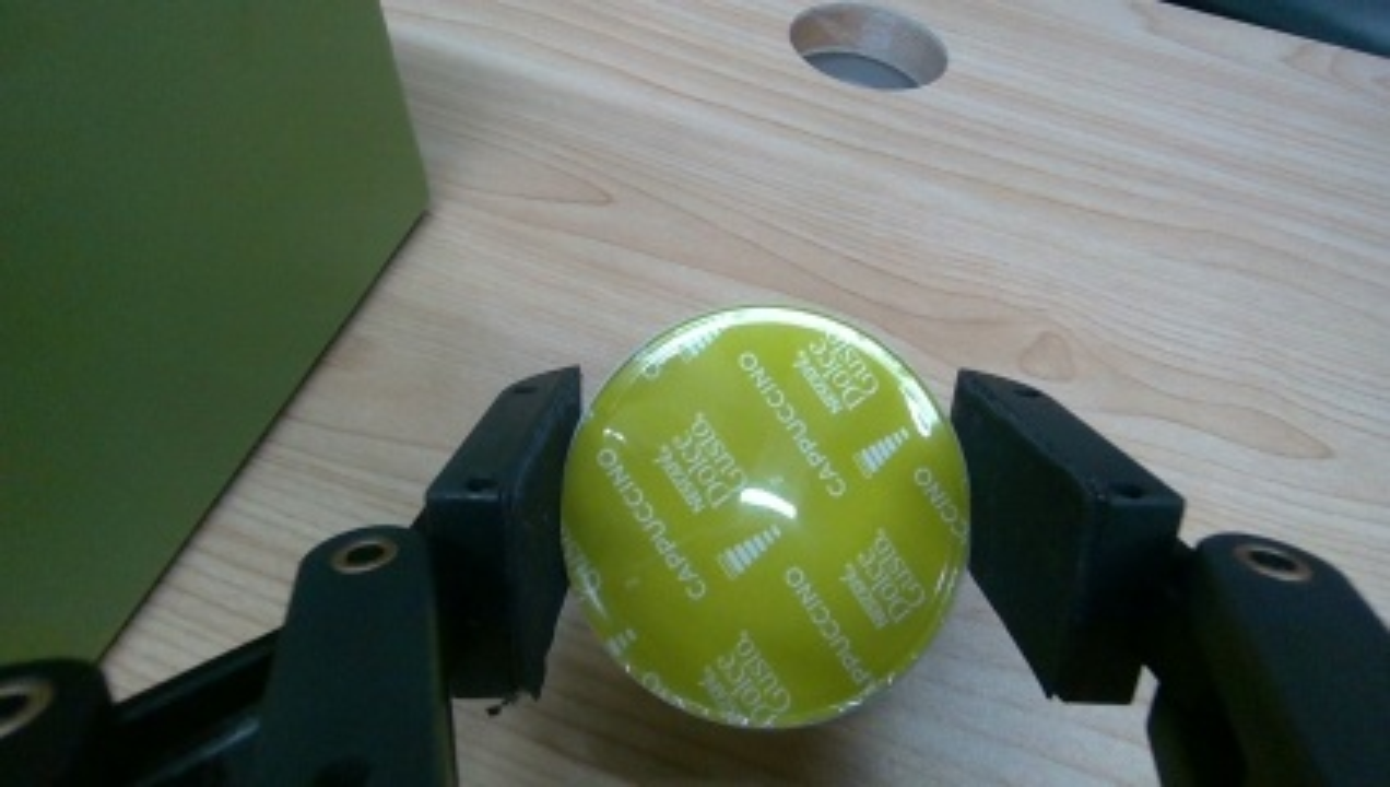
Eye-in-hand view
Operator: will need to grip the yellow-green foil lid, how wide is it
Robot: About 4.4 centimetres, judging by the image.
Operator: Please tell me the depth of the yellow-green foil lid as seen from the camera.
Robot: Roughly 7.6 centimetres.
